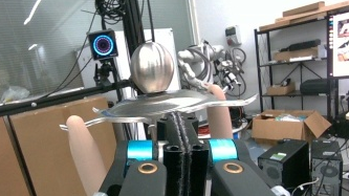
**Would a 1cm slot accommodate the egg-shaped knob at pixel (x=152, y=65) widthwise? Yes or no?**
No.

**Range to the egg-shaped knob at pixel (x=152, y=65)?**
About 15.7cm.

